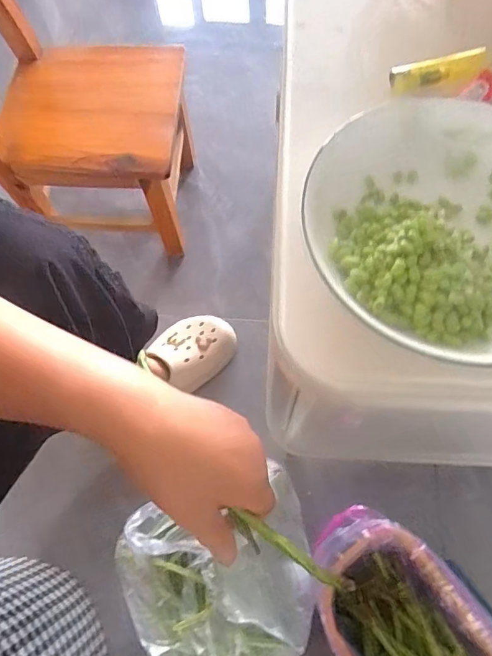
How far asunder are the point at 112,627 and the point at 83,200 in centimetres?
70.6

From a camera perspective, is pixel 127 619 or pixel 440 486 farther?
pixel 440 486

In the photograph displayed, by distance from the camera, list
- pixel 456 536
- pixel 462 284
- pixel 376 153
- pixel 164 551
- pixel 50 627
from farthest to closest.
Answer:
pixel 456 536 > pixel 50 627 > pixel 164 551 > pixel 376 153 > pixel 462 284

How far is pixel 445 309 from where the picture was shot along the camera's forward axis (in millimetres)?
249

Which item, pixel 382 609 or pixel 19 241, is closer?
pixel 19 241

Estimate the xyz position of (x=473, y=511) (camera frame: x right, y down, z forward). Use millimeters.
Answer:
(347, 280, 659)

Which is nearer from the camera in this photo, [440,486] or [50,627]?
[50,627]

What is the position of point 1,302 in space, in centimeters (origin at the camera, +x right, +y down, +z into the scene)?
(-14.0, -1.4, 26.3)

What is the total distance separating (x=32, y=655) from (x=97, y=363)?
379mm

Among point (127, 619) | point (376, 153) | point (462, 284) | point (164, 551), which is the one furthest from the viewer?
point (127, 619)

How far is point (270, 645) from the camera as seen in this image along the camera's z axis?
504 mm

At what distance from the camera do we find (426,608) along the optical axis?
515 millimetres

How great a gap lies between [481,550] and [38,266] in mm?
694

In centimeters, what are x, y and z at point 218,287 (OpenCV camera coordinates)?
(-4.8, -7.0, 80.1)

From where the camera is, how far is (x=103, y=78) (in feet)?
2.32

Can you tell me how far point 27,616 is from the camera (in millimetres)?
478

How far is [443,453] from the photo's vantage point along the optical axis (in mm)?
489

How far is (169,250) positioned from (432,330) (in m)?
0.65

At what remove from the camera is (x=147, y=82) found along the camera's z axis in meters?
0.69

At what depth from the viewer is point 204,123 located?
0.97 m

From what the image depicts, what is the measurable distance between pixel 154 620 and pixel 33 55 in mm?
837

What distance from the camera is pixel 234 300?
2.591ft

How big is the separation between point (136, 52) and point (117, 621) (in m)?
0.84
